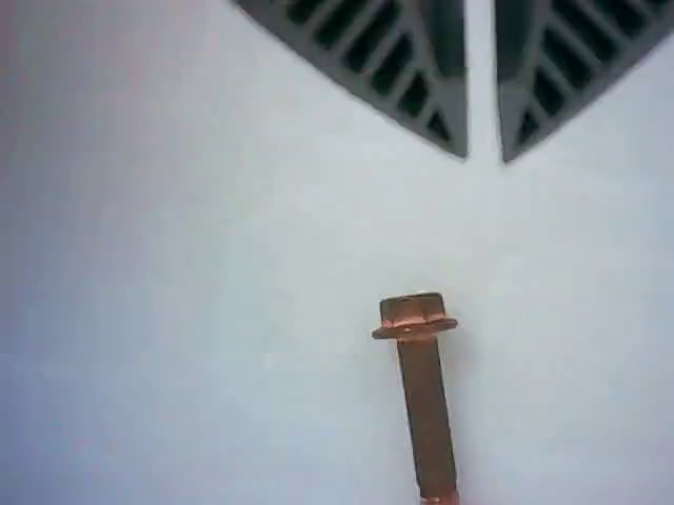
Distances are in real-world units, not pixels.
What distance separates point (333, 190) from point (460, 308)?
4.10 inches

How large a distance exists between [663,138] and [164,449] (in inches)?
13.68

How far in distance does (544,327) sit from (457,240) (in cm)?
6.7

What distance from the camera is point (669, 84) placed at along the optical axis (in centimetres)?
25.6

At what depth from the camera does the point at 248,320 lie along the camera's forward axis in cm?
30.1

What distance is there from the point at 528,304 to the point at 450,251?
5.1 cm

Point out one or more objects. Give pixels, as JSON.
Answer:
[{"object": "bolt", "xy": [425, 397]}]

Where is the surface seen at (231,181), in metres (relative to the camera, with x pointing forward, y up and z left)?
(0.310, 0.046, 0.069)

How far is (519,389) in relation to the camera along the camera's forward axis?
264 mm

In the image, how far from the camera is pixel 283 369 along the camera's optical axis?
0.29 metres

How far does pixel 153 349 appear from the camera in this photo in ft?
1.03

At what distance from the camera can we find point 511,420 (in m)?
0.26

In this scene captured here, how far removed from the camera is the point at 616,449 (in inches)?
9.95

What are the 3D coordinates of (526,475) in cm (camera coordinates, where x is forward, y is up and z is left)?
(26.0, -12.1, -10.3)

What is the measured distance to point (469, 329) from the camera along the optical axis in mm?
272
